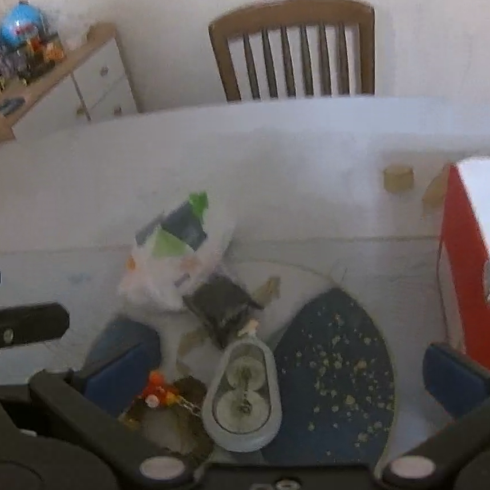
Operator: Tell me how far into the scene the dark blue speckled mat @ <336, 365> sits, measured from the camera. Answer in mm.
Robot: 299 mm.
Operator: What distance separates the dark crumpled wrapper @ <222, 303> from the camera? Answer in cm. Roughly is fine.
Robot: 32 cm.
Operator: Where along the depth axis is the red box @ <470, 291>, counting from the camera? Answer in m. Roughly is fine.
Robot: 0.24 m.
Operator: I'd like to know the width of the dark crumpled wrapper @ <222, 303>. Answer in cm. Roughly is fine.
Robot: 4 cm.
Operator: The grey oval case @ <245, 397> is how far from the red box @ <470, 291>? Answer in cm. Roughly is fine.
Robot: 16 cm.
